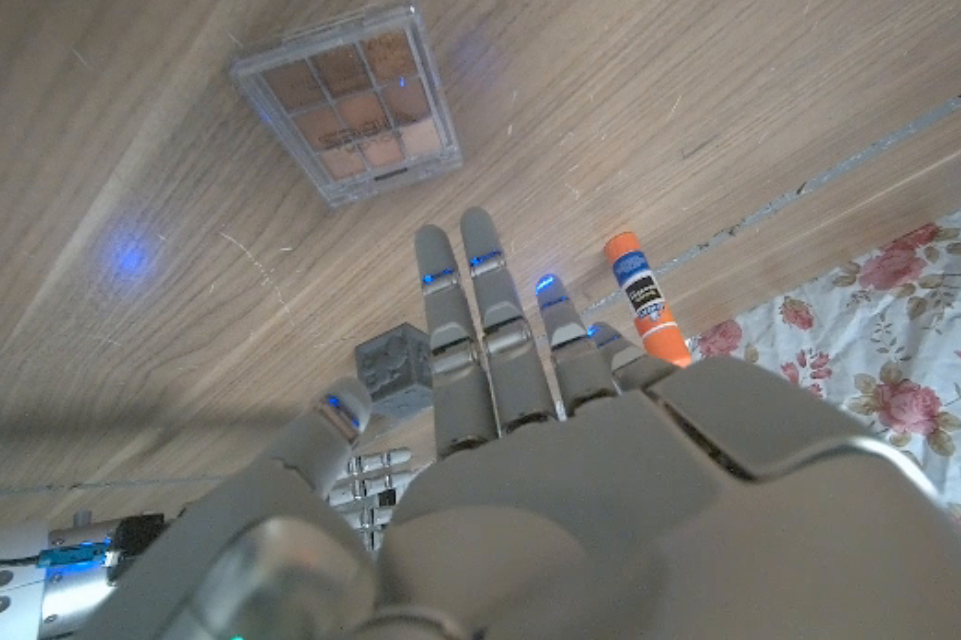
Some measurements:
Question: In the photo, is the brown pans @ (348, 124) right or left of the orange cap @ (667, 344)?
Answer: Left.

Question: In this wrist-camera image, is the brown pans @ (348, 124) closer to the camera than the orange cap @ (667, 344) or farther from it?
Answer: Closer.

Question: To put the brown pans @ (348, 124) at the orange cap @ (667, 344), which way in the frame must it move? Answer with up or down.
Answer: Down.

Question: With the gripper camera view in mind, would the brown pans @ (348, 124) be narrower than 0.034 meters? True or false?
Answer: False.

